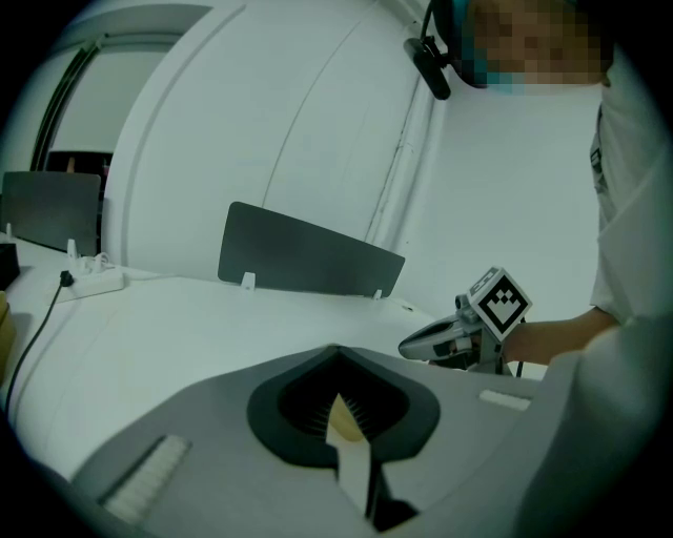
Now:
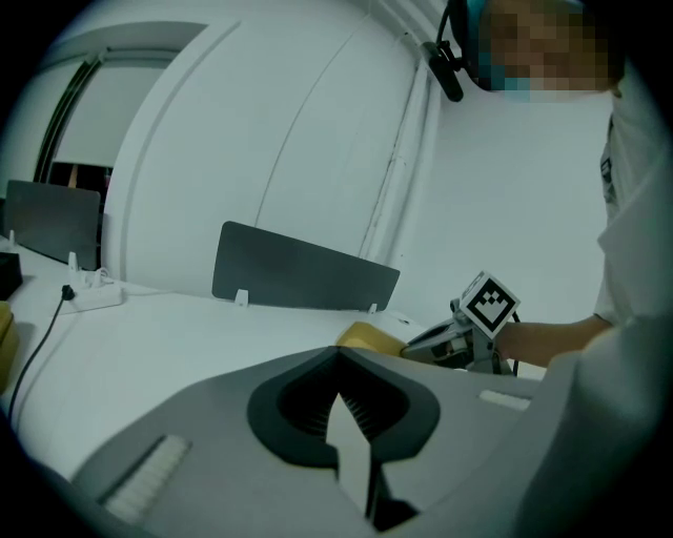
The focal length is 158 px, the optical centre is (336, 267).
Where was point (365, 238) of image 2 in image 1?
[371, 223]
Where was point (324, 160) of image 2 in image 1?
[332, 143]
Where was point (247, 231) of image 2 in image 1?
[255, 212]
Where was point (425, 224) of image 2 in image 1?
[430, 212]
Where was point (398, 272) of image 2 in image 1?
[403, 259]
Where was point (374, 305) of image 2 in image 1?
[379, 291]
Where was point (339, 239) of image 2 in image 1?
[345, 224]
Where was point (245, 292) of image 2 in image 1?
[252, 275]
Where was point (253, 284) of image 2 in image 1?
[261, 267]
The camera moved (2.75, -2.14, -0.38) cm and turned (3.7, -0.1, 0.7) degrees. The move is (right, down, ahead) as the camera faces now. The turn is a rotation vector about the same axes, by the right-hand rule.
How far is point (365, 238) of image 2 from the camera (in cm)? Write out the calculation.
Same point in image 1: (371, 223)
Lens distortion: small
Without the rotation = (371, 223) rotated by (-3.7, 0.1, -0.7) degrees = (370, 233)
Disparity in x = 370 − 365 = 5 px, too small to triangulate
Depth by eye ≈ 79.2 cm
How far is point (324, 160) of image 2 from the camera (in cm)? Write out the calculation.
Same point in image 1: (332, 143)
Lens distortion: too large to triangulate
Depth by eye ≈ 58.3 cm
